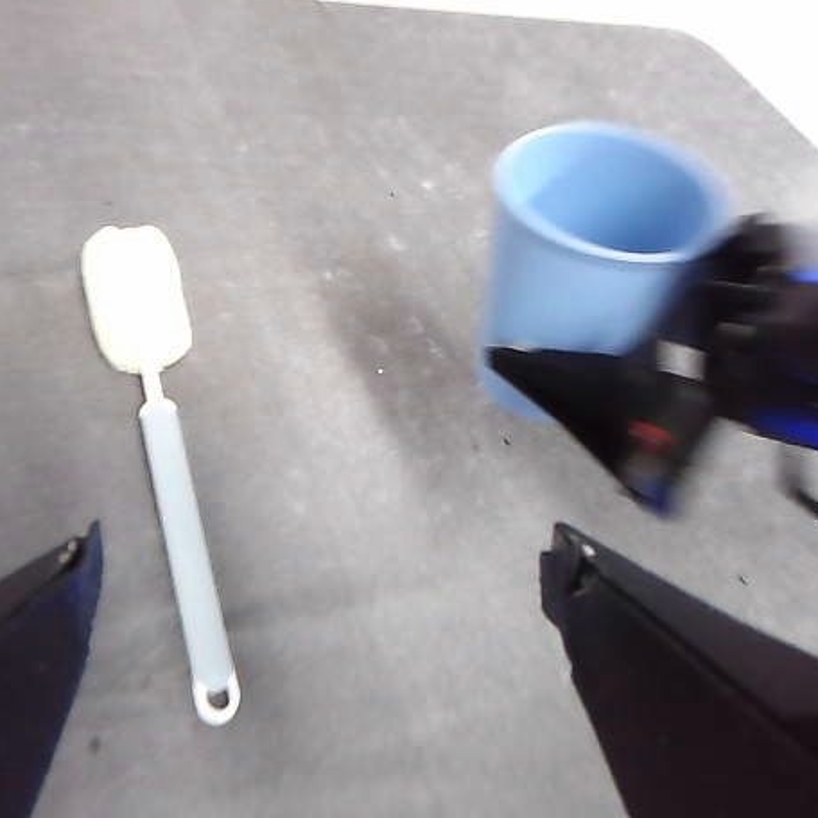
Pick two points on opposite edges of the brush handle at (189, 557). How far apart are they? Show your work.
Physical size ≈ 16.5 cm
Edge pixels: (158, 396), (222, 724)
Size in pixels = √((222 - 158)² + (724 - 396)²) = 334 px
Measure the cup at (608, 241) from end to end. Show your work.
Physical size ≈ 9.6 cm
Edge pixels: (600, 350), (617, 125)
Size in pixels = √((617 - 600)² + (350 - 125)²) = 226 px
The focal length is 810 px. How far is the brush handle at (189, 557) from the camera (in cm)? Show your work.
Depth = focal length · physical size / size in pixels = 810 · 16.5 / 334 = 40.0 cm
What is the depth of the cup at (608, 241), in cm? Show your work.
Depth = focal length · physical size / size in pixels = 810 · 9.6 / 226 = 34.4 cm
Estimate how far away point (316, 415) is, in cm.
49.0
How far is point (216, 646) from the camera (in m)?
0.370
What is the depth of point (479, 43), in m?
0.851
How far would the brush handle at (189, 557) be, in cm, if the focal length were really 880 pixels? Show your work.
Depth = focal length · physical size / size in pixels = 880 · 16.5 / 334 = 43.5 cm
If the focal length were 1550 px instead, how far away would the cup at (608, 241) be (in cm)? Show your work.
Depth = focal length · physical size / size in pixels = 1550 · 9.6 / 226 = 65.8 cm
